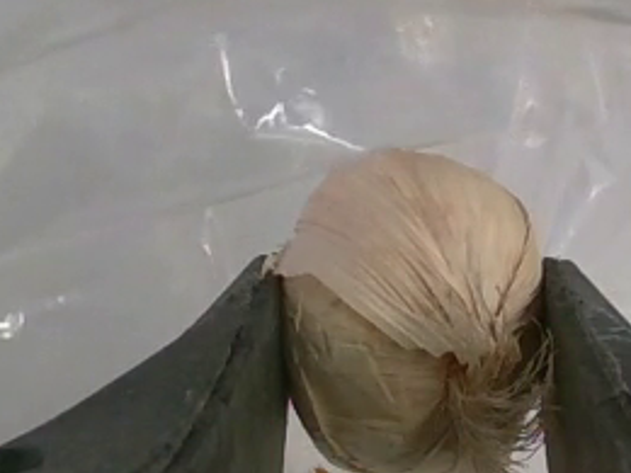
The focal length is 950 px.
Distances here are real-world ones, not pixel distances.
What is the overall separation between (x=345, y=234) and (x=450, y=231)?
0.048ft

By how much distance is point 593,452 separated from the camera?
4.18 inches

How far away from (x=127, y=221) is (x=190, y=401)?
21.3 cm

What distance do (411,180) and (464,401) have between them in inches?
1.30

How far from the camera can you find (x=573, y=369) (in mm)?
117

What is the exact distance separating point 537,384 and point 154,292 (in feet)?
0.59

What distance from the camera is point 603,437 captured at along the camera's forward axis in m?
0.10

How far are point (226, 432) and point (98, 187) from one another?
214 mm

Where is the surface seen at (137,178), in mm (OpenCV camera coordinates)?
(-55, -19, 307)

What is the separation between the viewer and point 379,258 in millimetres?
131

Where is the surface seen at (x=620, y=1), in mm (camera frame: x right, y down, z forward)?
(96, -75, 286)

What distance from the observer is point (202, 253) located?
29.5cm

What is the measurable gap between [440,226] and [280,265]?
0.03 meters

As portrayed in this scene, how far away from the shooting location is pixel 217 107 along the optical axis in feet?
1.03

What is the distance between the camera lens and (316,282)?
13.3cm

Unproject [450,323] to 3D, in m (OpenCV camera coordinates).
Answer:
(0.018, 0.012, 0.126)

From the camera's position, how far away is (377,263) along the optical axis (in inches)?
5.13

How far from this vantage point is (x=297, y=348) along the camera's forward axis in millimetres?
133
